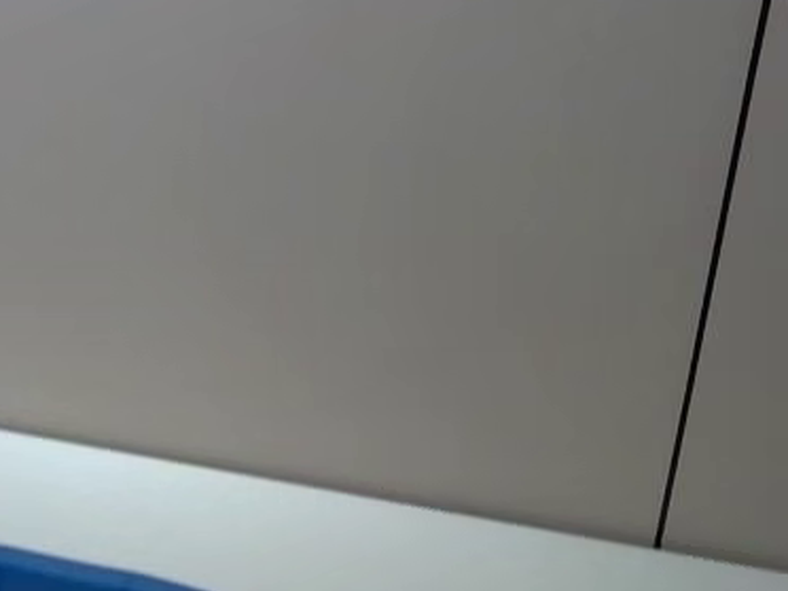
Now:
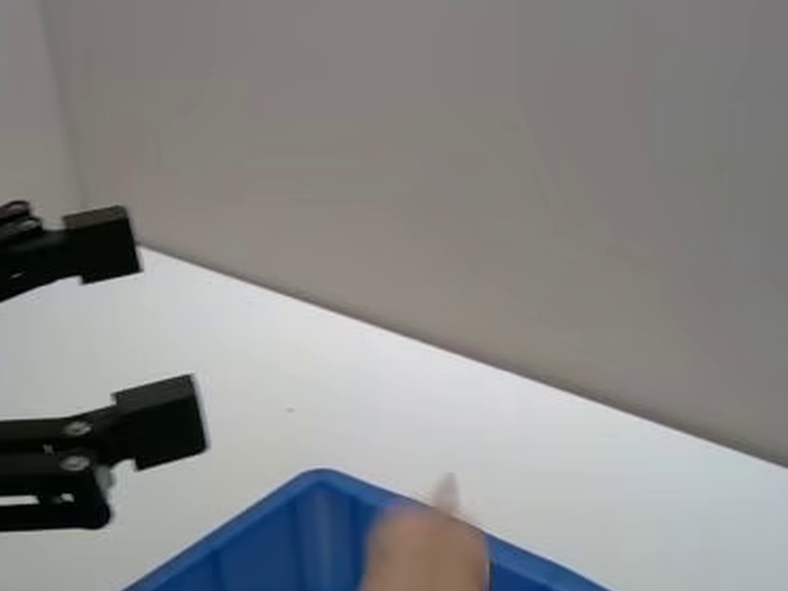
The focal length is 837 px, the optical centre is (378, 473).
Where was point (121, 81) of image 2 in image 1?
out of view
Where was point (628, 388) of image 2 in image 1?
[228, 451]
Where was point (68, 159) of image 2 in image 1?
out of view
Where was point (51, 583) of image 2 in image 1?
out of view
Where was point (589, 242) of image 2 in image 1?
[172, 331]
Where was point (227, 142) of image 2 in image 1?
out of view
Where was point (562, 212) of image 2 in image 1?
[145, 308]
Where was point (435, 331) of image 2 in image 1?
[55, 426]
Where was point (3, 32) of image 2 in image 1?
out of view
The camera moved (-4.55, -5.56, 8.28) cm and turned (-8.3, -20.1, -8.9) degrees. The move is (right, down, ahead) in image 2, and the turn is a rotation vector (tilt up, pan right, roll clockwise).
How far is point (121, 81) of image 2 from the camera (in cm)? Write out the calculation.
Same point in image 1: out of view, so can't triangulate
Depth ~ 77.3 cm
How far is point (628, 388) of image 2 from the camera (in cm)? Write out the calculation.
Same point in image 1: (228, 451)
Lens distortion: small
Corrected for the turn = (228, 451) rotated by (8.3, 20.1, 8.9) degrees = (539, 327)
Parallax in x = 539 - 628 = -89 px
Pixels from centre = 539 - 378 = 161 px
Depth = (focal length * move right - pixels from centre * move ahead) / parallax = (837 * (-4.55) - 161 * 8.28) / (-89) = (-3808.35 - 1333.08) / (-89) = -5141.43 / (-89) = 57.8 cm
